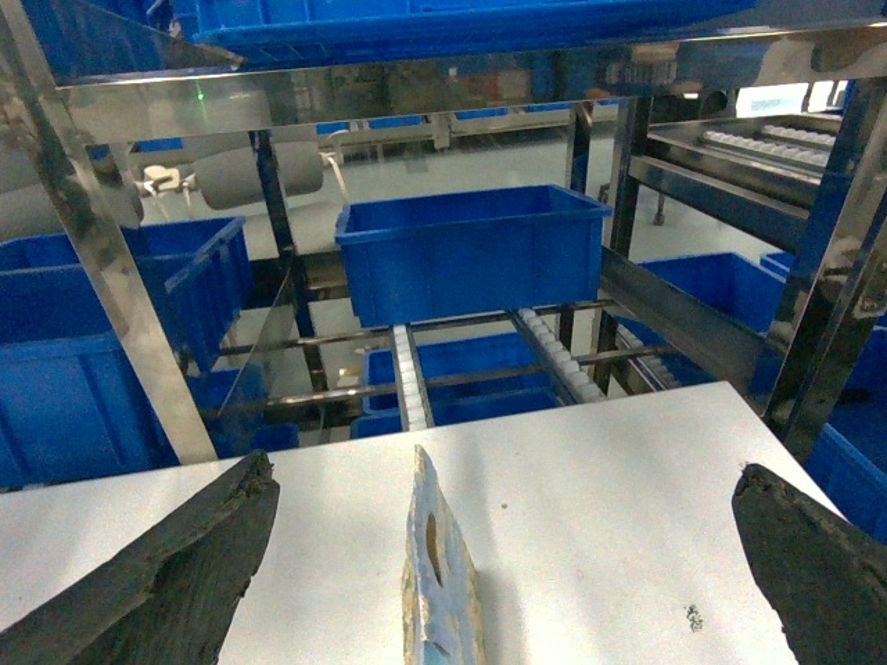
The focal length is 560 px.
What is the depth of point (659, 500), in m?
0.492
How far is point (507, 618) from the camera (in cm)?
41.2
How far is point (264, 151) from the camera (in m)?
1.047
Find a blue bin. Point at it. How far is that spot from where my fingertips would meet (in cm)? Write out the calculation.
Where the fingertips would meet: pixel (505, 470), depth ≈ 10.1 cm
Blue bin: pixel (524, 259), depth ≈ 97.0 cm
Forward = object depth − fingertip depth = 97.0 − 10.1 = 86.9 cm
Right of the fingertips ≈ 11.0 cm
Down from the fingertips ≈ -17.2 cm
Total distance = √(forward² + right² + down²) = √(86.9² + 11.0² + (-17.2)²) = 89.3 cm
